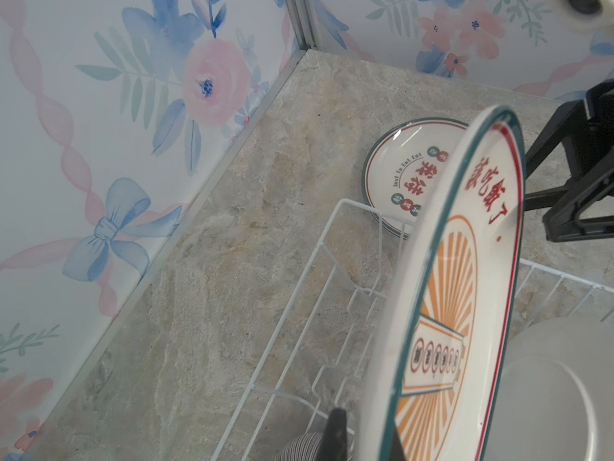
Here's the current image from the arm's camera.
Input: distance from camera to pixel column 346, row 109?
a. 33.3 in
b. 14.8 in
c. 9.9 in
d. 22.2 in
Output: d
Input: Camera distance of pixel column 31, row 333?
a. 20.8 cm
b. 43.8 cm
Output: b
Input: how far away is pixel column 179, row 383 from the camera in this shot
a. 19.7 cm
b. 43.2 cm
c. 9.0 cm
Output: b
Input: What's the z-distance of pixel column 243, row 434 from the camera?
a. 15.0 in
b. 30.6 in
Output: a
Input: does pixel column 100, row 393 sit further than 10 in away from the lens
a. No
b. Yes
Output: b
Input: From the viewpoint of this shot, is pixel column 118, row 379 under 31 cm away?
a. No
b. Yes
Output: a
